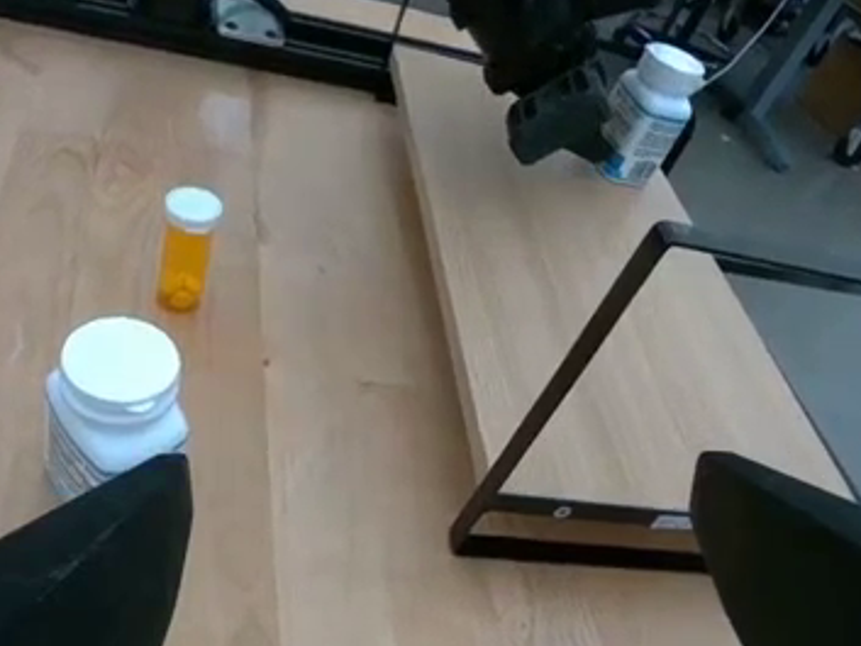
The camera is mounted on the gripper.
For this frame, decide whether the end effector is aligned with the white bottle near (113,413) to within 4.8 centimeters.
No.
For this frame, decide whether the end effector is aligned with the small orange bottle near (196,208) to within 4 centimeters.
No.
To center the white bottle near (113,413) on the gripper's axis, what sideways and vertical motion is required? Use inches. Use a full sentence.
To line the gripper up with the white bottle near (113,413) in its own frame, it should move 3.6 inches left and 2.1 inches down.
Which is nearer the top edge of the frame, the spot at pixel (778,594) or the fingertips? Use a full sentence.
The fingertips are closer to the top edge than the spot at pixel (778,594).
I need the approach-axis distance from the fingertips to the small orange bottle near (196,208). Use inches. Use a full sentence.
The forward distance from the fingertips along the tool axis to the small orange bottle near (196,208) is 10.5 inches.
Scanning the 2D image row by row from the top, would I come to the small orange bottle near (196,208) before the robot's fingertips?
Yes.
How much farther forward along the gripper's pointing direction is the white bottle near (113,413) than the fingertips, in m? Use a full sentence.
The approach depth from the fingertips to the white bottle near (113,413) is about 0.135 meters.
